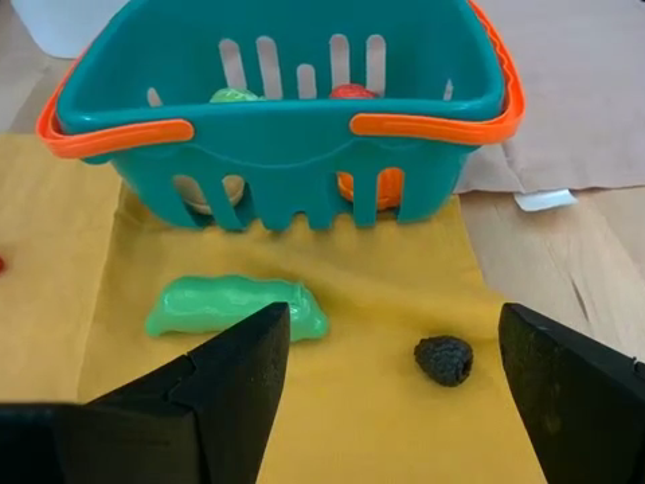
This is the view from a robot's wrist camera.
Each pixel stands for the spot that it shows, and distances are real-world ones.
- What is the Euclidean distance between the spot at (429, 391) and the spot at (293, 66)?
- Approximately 241 millimeters
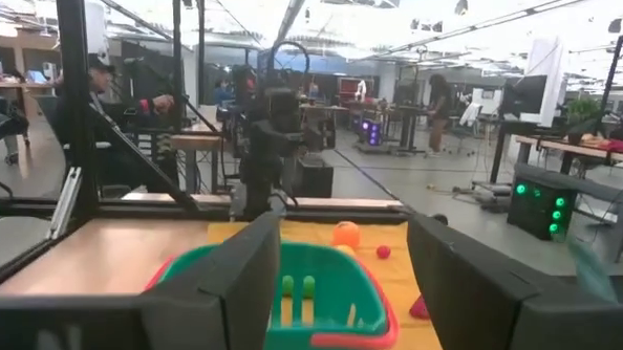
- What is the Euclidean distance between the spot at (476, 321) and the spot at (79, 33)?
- Approximately 784 millimeters
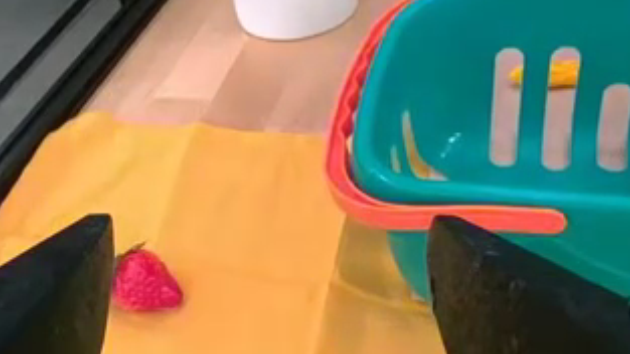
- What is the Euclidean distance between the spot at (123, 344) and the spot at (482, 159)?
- Approximately 207 millimeters
